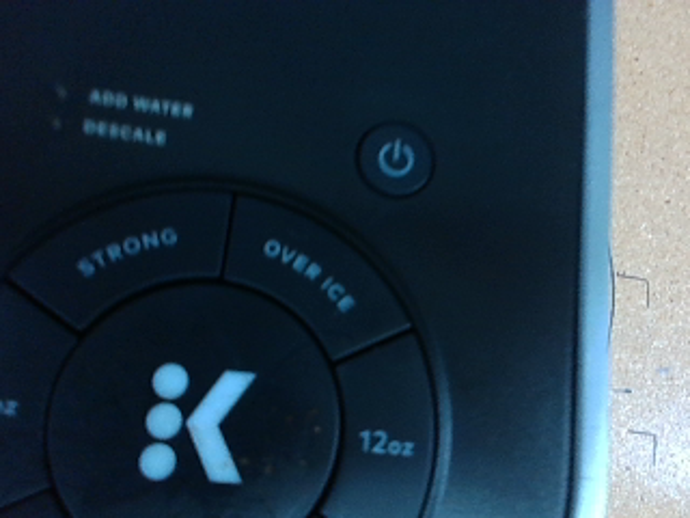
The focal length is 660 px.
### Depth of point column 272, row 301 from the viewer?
9.5 cm

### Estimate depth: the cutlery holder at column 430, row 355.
I can't spot any cutlery holder.

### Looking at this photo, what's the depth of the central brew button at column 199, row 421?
9.0 cm

